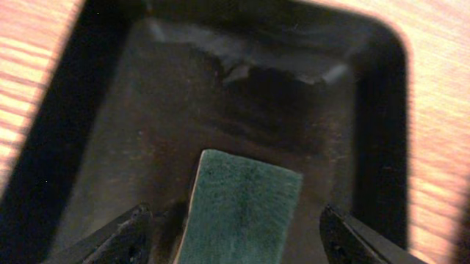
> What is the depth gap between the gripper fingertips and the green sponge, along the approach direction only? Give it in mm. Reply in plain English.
Around 40 millimeters to go.
